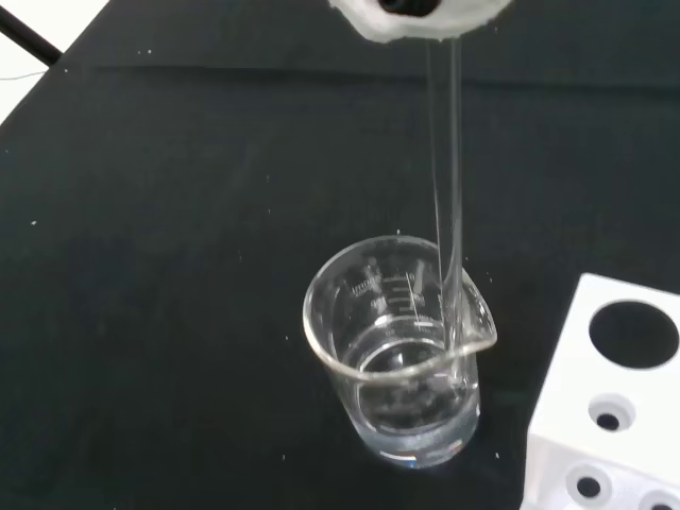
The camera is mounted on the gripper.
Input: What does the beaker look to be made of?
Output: It looks to be made of clear glass.
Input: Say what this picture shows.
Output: A clear rod or tube is lowered into a transparent beaker on a black surface, beside a white block with round holes.
Input: Check which of the point at <455, 436> and the point at <628, 78> is farther from the camera.
Output: The point at <628, 78> lies farther out.
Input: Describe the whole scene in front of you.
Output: A clear beaker with measurement markings stands on a black surface, with a transparent rod or tube reaching down into it from a white holder at the top. At the lower right is part of a white block with round holes of different sizes. Small white specks are scattered over the dark surface, and a bright white area shows in the upper left corner.
Input: Report the depth value at the rod seen at <449, 213>.
Output: The camera is 39.9 centimeters from the rod seen at <449, 213>.
Input: Depth check: which is nearer the camera, the point at <396, 301> or the point at <462, 347>?
Output: The point at <462, 347> is in front.
